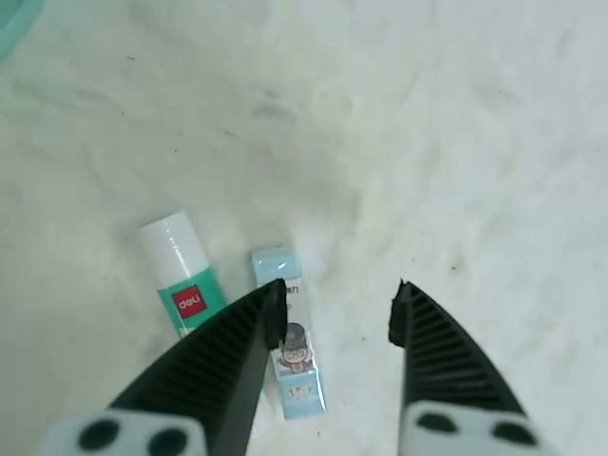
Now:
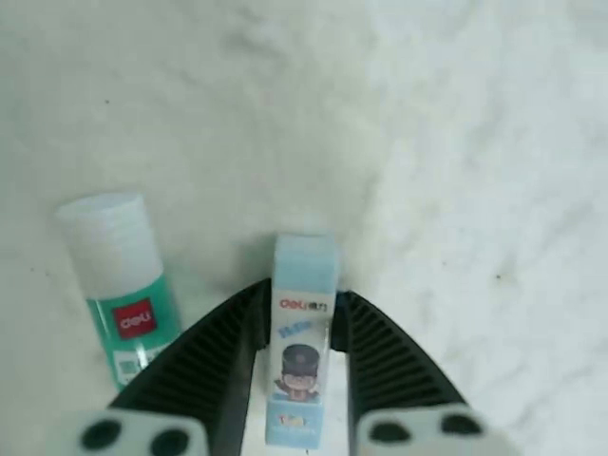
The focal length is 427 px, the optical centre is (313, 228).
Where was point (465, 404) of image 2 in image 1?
on the gripper
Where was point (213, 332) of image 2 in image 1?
on the gripper
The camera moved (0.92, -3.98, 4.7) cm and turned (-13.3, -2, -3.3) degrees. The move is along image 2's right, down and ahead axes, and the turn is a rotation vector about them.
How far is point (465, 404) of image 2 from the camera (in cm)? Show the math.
Match in image 1: it moves with the camera, so can't triangulate
Estimated depth ≈ 8.2 cm
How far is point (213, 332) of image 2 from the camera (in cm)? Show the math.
Match in image 1: it moves with the camera, so can't triangulate
Estimated depth ≈ 10.5 cm
